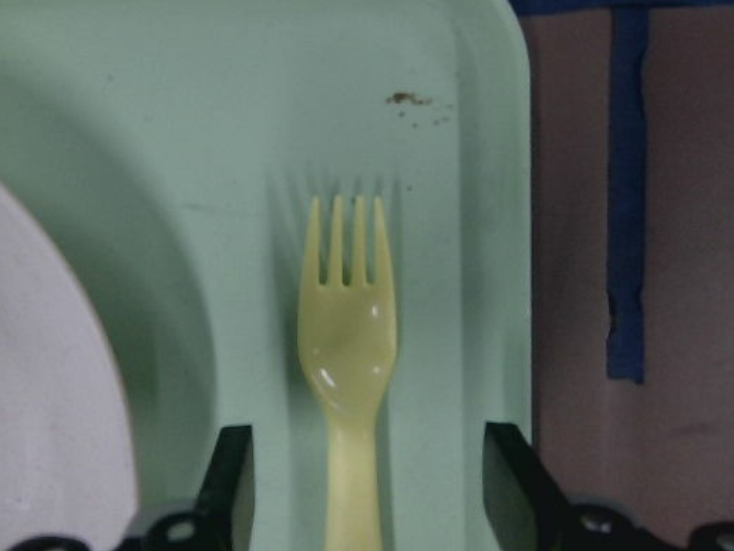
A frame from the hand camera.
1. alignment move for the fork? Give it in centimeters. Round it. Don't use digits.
Left: zero centimetres, up: two centimetres.
